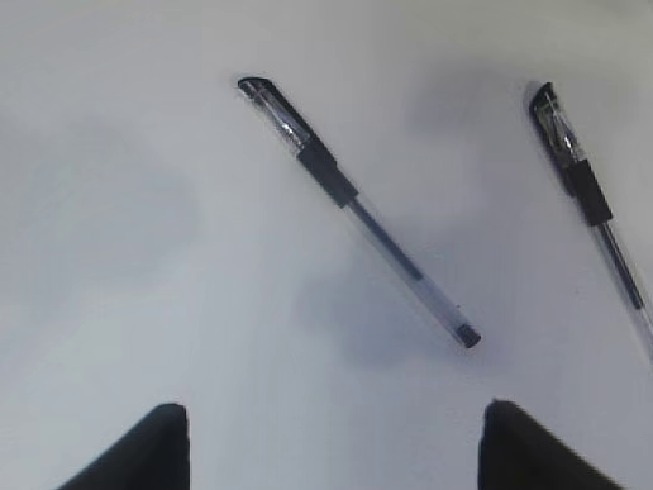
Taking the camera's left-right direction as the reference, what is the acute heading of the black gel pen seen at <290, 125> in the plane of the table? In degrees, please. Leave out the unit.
49

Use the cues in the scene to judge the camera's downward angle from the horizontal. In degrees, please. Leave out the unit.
78

